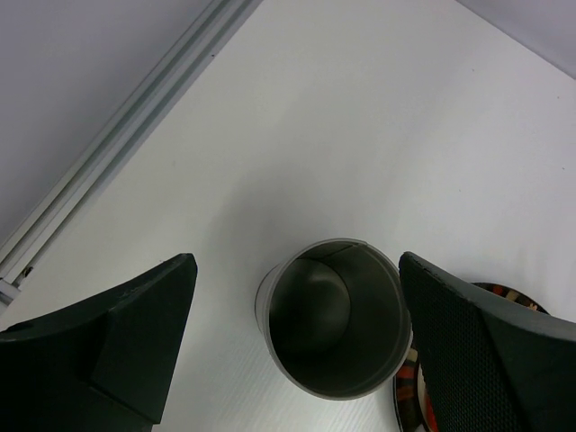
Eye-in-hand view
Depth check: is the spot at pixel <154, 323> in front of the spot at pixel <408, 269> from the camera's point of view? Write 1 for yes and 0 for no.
1
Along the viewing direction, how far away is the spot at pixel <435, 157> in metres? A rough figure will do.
0.45
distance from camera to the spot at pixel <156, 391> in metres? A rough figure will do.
0.11
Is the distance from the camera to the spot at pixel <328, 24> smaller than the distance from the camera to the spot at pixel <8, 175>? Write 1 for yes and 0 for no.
0
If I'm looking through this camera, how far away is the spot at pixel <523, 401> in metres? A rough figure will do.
0.07
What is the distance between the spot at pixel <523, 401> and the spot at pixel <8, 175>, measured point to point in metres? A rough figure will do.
0.44
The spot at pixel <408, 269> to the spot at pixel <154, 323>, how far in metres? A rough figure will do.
0.09
